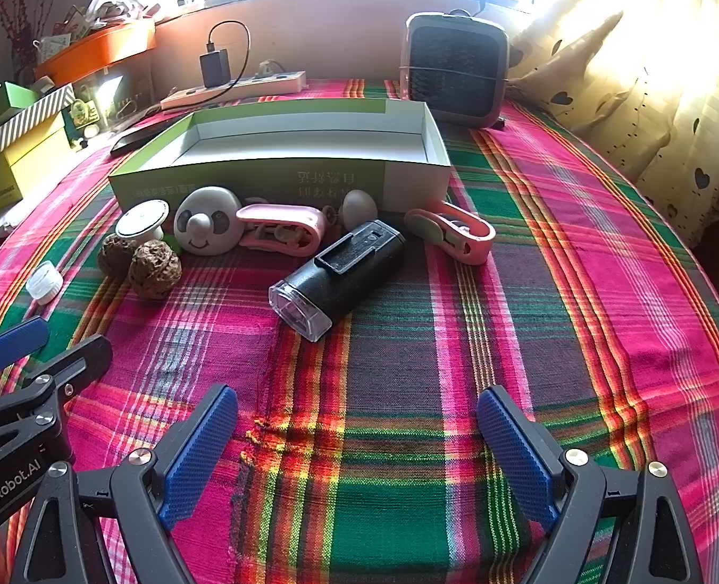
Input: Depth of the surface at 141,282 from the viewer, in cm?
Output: 13
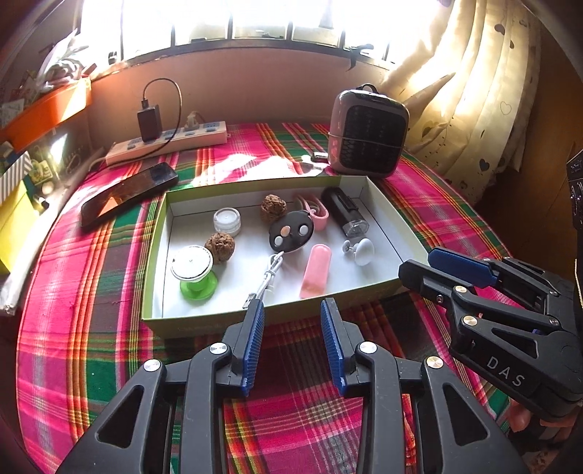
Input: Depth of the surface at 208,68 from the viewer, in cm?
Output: 37
